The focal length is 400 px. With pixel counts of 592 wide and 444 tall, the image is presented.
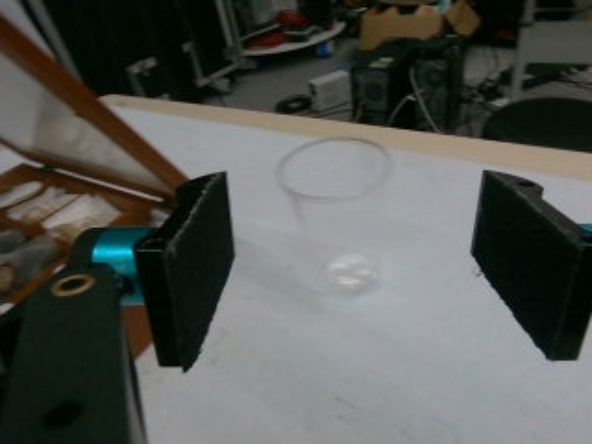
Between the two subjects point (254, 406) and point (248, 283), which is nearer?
point (254, 406)

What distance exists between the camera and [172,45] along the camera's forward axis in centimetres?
136.5

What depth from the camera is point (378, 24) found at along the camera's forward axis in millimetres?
2403

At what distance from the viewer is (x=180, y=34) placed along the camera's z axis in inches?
53.97

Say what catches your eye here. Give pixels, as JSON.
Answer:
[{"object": "clear plastic cup", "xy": [337, 213]}]

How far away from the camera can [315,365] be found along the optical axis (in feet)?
0.808

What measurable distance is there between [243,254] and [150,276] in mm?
263

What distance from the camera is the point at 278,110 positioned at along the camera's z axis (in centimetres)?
221.0

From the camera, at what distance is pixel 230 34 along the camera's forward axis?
8.103 feet

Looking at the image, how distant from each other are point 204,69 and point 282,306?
229.8cm

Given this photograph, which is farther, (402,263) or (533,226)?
(402,263)

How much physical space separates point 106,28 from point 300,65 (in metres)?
1.748

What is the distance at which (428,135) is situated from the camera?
1.527 feet

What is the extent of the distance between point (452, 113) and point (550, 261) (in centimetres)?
184.1

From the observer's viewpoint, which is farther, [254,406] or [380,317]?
[380,317]

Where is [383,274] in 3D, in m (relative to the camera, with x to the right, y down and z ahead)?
(0.065, 0.039, 0.293)

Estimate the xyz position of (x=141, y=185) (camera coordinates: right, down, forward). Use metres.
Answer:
(-0.118, -0.028, 0.317)

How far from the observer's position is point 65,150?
31.5cm
